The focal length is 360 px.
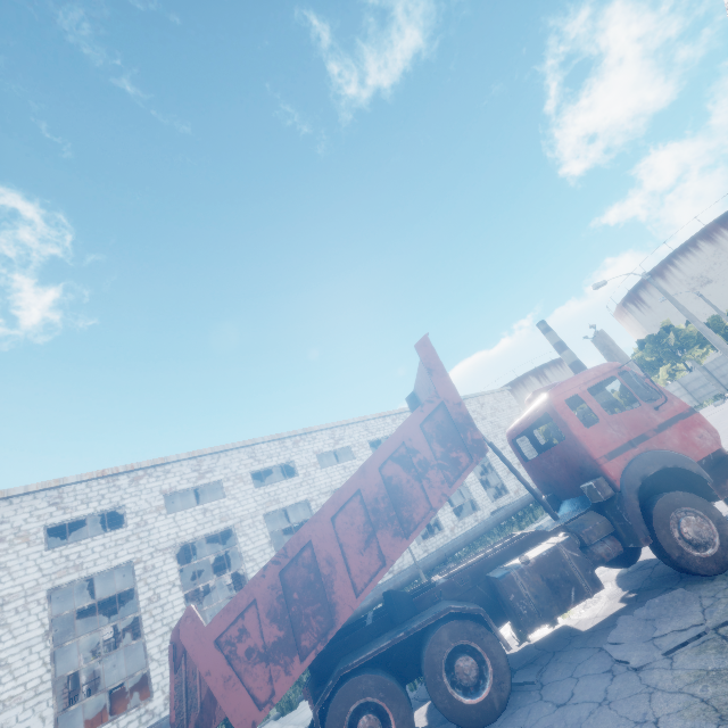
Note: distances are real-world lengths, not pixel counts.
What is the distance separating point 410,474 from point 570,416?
3.25 meters

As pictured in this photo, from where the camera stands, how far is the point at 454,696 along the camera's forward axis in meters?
5.18

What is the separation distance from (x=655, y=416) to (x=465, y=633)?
202 inches

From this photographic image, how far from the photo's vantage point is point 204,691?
234 inches

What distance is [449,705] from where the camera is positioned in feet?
16.9

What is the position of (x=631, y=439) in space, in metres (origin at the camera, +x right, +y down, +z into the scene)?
(4.87, 1.37, 6.61)

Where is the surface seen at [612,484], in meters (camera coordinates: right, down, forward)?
(4.34, 2.10, 6.36)

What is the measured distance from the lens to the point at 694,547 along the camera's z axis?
19.4ft

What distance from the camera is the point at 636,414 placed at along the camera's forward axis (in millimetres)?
6820

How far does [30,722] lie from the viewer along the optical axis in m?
12.2

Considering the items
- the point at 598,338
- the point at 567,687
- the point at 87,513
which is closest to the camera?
the point at 567,687

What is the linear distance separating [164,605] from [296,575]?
47.1ft

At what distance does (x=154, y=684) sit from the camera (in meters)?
14.2

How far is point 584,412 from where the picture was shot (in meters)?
37.8

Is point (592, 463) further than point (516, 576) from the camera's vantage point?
Yes

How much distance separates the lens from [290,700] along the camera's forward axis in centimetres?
1053

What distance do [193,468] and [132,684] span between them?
943cm

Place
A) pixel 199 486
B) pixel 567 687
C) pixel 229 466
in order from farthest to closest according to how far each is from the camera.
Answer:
1. pixel 229 466
2. pixel 199 486
3. pixel 567 687

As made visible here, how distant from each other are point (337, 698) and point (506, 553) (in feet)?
11.5

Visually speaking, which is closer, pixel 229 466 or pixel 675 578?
pixel 675 578

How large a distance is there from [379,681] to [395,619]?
802 millimetres

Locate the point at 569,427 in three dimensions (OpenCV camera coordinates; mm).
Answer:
(3843, 1182, 6812)

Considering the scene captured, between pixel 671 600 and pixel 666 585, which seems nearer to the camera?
pixel 671 600
